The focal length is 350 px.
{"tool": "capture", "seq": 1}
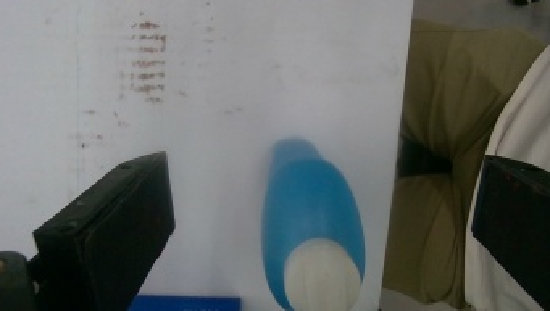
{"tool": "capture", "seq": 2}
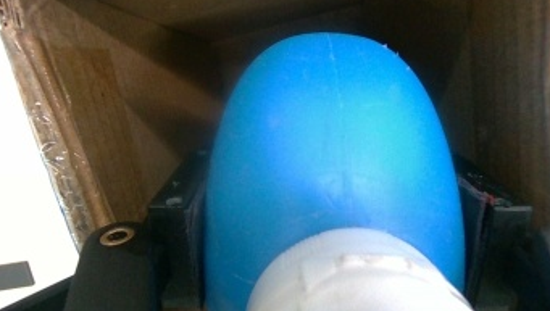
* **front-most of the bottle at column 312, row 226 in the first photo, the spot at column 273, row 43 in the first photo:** the bottle at column 312, row 226 in the first photo
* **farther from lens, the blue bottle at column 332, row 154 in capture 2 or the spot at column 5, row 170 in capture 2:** the spot at column 5, row 170 in capture 2
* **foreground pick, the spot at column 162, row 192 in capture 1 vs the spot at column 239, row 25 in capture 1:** the spot at column 162, row 192 in capture 1
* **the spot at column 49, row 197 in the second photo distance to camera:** 0.27 m
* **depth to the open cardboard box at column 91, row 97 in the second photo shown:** 0.08 m
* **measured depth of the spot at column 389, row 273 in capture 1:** 0.49 m
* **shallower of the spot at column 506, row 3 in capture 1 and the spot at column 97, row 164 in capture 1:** the spot at column 97, row 164 in capture 1
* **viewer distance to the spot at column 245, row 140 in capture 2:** 0.08 m
